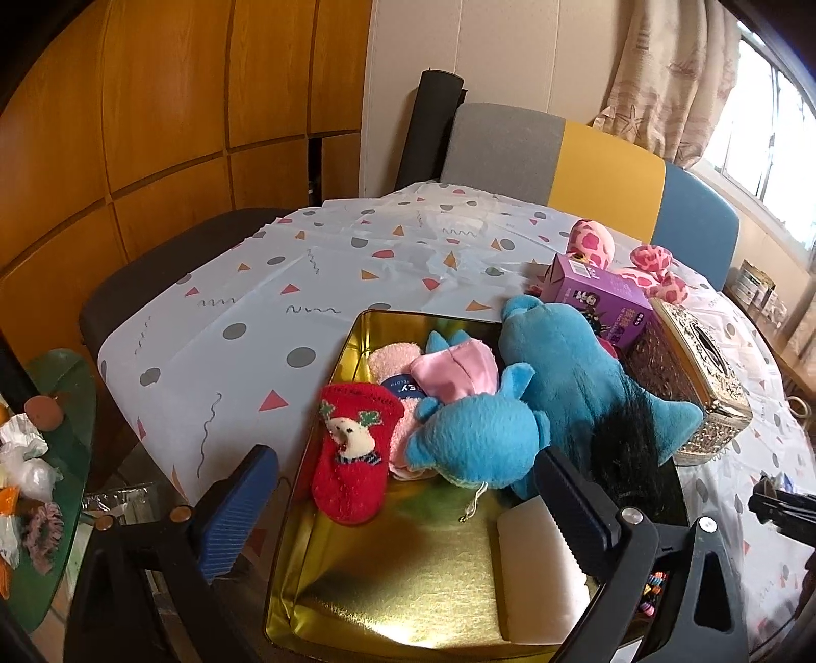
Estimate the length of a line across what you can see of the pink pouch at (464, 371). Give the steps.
Real size: about 5.8 cm
Edge pixels: (421, 388), (494, 361)
Size in the image = sqrt((494 - 421)^2 + (388 - 361)^2) = 78 px
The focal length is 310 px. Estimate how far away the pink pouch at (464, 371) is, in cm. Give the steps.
Depth = focal length * real size / size in the image = 310 * 5.8 / 78 = 23.1 cm
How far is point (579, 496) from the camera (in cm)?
7.4
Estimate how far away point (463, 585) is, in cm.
16.4
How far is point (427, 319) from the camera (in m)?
0.294
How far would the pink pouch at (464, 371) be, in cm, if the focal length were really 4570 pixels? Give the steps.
Depth = focal length * real size / size in the image = 4570 * 5.8 / 78 = 339.8 cm
